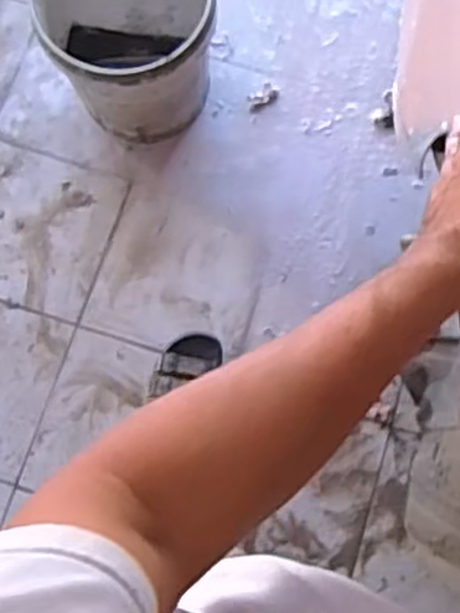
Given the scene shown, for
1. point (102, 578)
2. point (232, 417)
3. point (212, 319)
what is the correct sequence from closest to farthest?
point (102, 578) < point (232, 417) < point (212, 319)

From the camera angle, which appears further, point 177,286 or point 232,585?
point 177,286

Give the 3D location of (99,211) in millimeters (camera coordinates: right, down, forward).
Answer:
(-247, -181, 1537)

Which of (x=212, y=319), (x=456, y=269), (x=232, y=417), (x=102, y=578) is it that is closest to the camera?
(x=102, y=578)

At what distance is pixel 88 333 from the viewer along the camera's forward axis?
149.0 cm

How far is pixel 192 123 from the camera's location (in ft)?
5.153

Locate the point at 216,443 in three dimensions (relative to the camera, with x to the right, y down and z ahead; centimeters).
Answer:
(-0.6, 6.6, 39.5)

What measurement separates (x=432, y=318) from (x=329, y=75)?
1.230 metres

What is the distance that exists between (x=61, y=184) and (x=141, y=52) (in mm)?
303

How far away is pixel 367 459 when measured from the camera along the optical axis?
1445 mm

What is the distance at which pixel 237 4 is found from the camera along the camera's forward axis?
1.620 meters

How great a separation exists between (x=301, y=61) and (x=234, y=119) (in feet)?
0.604

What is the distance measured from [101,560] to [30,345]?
1214 millimetres

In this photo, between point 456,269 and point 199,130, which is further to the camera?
point 199,130

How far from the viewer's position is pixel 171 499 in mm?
381

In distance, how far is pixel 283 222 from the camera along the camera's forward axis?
60.61 inches

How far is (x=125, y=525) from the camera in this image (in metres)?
0.370

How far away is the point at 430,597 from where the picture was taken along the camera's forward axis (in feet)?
4.511

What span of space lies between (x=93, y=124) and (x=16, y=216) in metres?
0.230

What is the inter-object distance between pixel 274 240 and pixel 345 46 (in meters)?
0.426

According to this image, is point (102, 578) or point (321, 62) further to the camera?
point (321, 62)

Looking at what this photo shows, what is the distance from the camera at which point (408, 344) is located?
454mm

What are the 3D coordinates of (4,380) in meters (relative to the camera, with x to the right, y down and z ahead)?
(-0.405, 0.131, 1.474)
